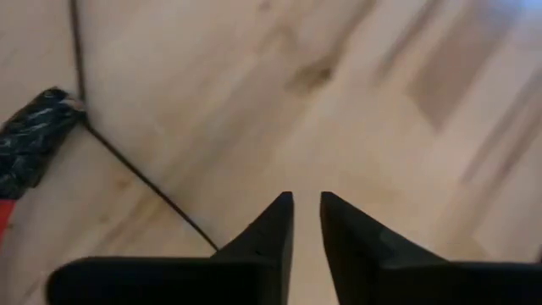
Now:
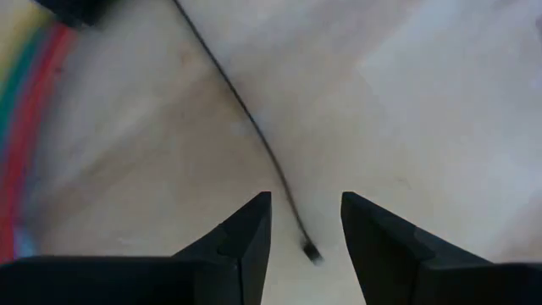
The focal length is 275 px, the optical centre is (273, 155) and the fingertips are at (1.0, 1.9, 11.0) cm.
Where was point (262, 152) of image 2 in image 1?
[203, 244]
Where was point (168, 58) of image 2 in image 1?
[107, 189]
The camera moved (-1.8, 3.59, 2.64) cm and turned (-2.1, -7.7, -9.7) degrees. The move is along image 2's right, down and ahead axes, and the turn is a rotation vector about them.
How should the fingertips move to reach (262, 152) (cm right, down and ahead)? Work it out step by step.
Same point in image 1: (203, 244)
Lens distortion: small
Corrected for the turn = (203, 244) rotated by (2.1, 7.7, 9.7) degrees = (229, 221)
Shift in y = 221 − 152 = 69 px
Pixels from centre = 221 − 155 = 66 px
Depth = (focal length × move down − pixels from centre × move ahead) / shift = (275 × 3.59 − 66 × 2.64) / 69 = (987.25 − 174.24) / 69 = 813.01 / 69 = 11.8 cm
Right of the camera = (x − centre x) × depth / focal length = (262 − 273) × 11.8 / 275 = -0.5 cm
Down from the camera = (y − centre y) × depth / focal length = (152 − 155) × 11.8 / 275 = -0.1 cm
Offset = (right, down, depth) − fingertips = (-0.5, -0.1, 11.8) − (1.0, 1.9, 11.0) = (-1.5, -2.0, 0.8) cm
Would the fingertips close on that exact spot? maybe
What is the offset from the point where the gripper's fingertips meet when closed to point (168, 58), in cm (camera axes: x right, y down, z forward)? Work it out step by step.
Same point in image 1: (107, 189)
Lens distortion: small
Corrected for the turn = (107, 189) rotated by (2.1, 7.7, 9.7) degrees = (152, 153)
Shift in y = 153 − 58 = 95 px
Pixels from centre = 153 − 155 = -2 px
Depth = (focal length × move down − pixels from centre × move ahead) / shift = (275 × 3.59 − (-2) × 2.64) / 95 = (987.25 − (-5.28)) / 95 = 992.53 / 95 = 10.4 cm
Right of the camera = (x − centre x) × depth / focal length = (168 − 273) × 10.4 / 275 = -4.0 cm
Down from the camera = (y − centre y) × depth / focal length = (58 − 155) × 10.4 / 275 = -3.7 cm
Offset = (right, down, depth) − fingertips = (-4.0, -3.7, 10.4) − (1.0, 1.9, 11.0) = (-5.0, -5.6, -0.6) cm
Would the fingertips close on that exact spot? no
